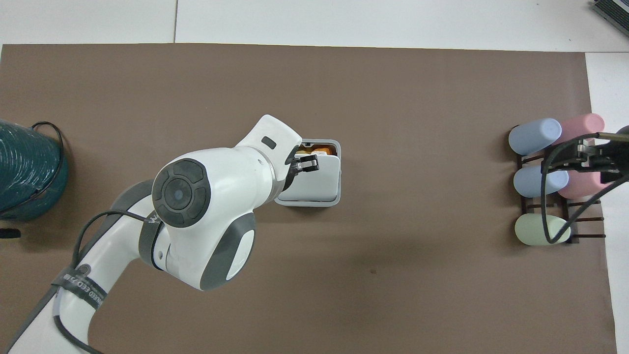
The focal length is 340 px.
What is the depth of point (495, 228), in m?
0.862
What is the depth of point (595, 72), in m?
0.927
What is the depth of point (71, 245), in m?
0.848
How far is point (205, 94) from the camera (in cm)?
90.5
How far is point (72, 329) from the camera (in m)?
0.358
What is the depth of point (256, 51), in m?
0.927
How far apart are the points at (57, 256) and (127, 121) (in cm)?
38.0
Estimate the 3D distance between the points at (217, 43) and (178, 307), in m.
0.699
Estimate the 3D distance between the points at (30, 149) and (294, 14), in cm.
72.8
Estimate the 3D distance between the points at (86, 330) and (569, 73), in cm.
119.5
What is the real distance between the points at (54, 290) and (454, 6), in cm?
109.2
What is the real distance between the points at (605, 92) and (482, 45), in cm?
35.7
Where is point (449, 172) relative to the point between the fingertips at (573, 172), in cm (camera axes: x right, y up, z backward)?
-5.0, 0.4, -35.8
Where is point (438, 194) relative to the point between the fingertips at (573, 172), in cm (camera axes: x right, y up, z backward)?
-8.3, -5.3, -35.2
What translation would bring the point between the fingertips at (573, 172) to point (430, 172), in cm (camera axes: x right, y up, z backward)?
-10.1, 0.5, -35.7
